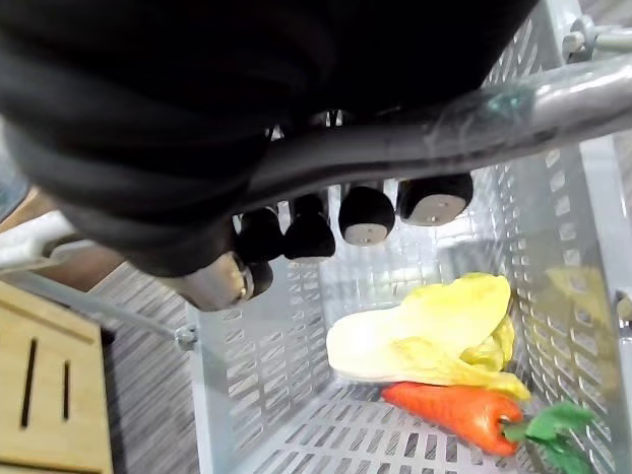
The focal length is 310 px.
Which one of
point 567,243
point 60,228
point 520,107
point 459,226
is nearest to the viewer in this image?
point 520,107

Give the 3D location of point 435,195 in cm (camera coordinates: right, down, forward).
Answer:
(3.4, -1.2, 8.8)

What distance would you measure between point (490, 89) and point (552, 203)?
0.15 metres

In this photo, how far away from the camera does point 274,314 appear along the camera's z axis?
0.30m

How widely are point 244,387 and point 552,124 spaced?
10.31 inches

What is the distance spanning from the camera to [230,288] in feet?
0.32

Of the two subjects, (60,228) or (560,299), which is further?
(560,299)

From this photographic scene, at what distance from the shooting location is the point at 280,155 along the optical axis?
2.87 inches

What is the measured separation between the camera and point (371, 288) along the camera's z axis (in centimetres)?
37.3

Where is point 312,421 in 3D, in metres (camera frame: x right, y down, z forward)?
(-0.003, 0.175, 0.283)

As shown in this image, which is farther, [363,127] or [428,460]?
[428,460]

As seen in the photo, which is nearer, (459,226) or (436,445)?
(436,445)

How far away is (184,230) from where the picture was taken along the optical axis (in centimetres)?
6.5

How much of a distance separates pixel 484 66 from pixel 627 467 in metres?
0.18

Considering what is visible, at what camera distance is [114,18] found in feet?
0.12

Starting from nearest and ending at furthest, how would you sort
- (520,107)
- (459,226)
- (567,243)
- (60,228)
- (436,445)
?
1. (520,107)
2. (60,228)
3. (567,243)
4. (436,445)
5. (459,226)

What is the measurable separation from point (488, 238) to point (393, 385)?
0.18 meters

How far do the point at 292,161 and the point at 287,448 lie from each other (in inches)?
10.45

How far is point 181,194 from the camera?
0.06m

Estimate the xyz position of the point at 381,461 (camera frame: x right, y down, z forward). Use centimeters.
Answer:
(5.0, 17.3, 23.0)

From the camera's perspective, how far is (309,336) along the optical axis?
346 millimetres

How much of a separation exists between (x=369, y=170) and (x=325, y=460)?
25.2 centimetres

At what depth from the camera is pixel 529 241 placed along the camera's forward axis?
0.737 feet
